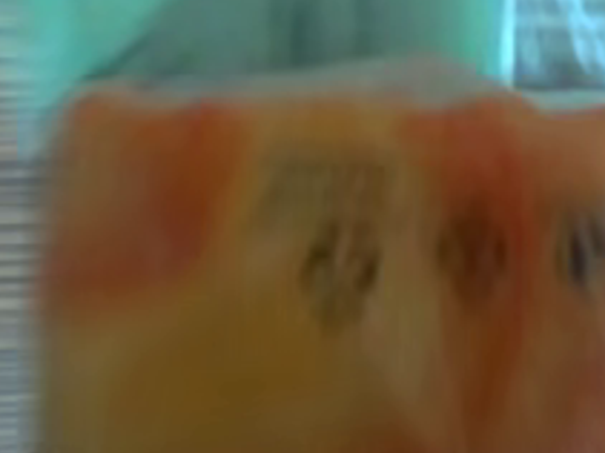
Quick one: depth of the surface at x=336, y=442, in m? 0.067 meters
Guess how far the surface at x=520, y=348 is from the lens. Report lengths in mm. 65 millimeters
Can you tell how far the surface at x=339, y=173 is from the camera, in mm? 67 millimeters
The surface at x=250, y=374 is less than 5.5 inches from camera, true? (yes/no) yes
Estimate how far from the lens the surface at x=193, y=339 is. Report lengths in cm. 6.8 centimeters
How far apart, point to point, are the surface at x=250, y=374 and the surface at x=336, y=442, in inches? 0.3 inches
